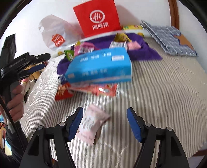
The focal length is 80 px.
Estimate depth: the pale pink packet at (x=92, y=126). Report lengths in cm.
It's about 12.7 cm away.

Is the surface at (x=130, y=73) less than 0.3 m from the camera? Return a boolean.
True

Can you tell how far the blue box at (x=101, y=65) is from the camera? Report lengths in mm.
Maybe 156 mm.

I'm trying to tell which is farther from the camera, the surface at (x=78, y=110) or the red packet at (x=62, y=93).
The red packet at (x=62, y=93) is further away.

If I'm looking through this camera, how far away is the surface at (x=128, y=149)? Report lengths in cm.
Approximately 10.2 cm.

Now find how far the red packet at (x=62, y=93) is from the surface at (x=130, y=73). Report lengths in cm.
Straight line: 17.0 cm.

